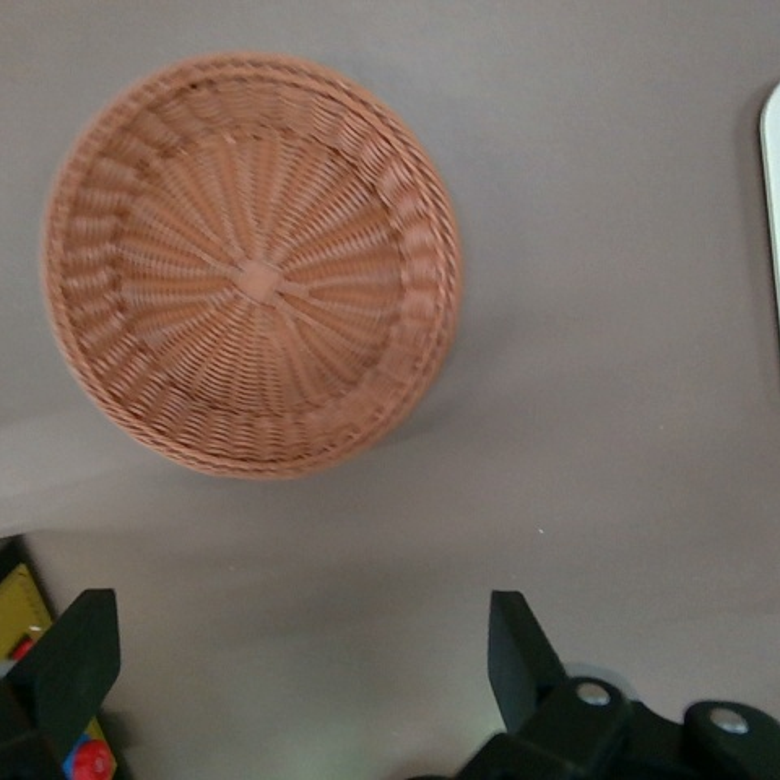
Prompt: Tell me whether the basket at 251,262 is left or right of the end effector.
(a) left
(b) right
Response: (a)

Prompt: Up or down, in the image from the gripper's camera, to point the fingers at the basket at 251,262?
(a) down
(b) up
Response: (b)

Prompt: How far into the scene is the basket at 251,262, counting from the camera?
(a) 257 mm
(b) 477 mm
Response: (b)

